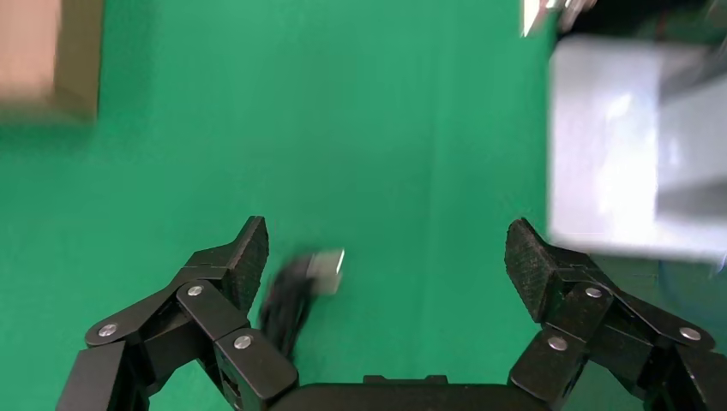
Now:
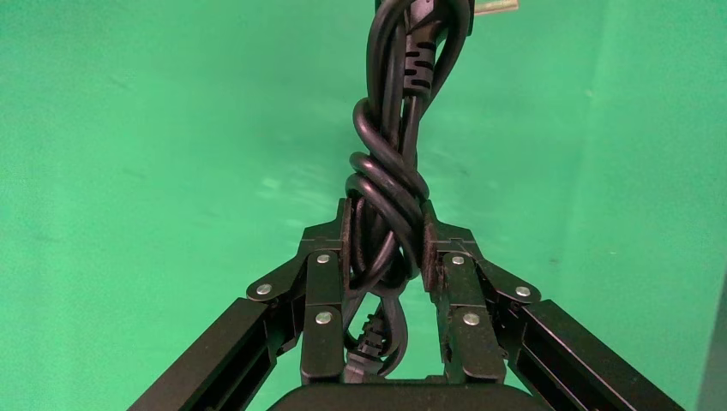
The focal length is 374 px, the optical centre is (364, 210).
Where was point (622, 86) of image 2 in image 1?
[456, 238]
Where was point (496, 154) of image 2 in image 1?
[364, 289]
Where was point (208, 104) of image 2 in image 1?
[137, 248]
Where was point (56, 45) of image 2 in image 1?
[20, 202]
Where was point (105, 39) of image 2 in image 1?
[60, 199]
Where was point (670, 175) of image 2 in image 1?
[501, 305]
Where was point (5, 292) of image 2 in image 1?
out of view
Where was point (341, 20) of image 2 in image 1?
[245, 189]
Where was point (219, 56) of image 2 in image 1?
[149, 212]
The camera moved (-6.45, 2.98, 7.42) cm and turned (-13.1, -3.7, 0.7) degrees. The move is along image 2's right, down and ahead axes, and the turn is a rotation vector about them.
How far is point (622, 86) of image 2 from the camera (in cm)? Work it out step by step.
Match in image 1: (456, 238)
Lens distortion: small
With the camera's turn undone = (456, 238) rotated by (13.1, 3.7, -0.7) degrees = (483, 150)
Disparity in x = 483 - 622 = -139 px
Pixels from centre = 483 - 364 = 119 px
Depth = (focal length · move right - pixels from centre · move ahead) / disparity = (374 · (-6.45) - 119 · 7.42) / (-139) = (-2412.3 - 882.98) / (-139) = -3295.28 / (-139) = 23.7 cm
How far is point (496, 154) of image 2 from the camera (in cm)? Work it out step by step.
Match in image 1: (364, 289)
Lens distortion: small
With the camera's turn undone = (364, 289) rotated by (13.1, 3.7, -0.7) degrees = (388, 202)
Disparity in x = 388 - 496 = -108 px
Pixels from centre = 388 - 364 = 24 px
Depth = (focal length · move right - pixels from centre · move ahead) / disparity = (374 · (-6.45) - 24 · 7.42) / (-108) = (-2412.3 - 178.08) / (-108) = -2590.38 / (-108) = 24.0 cm
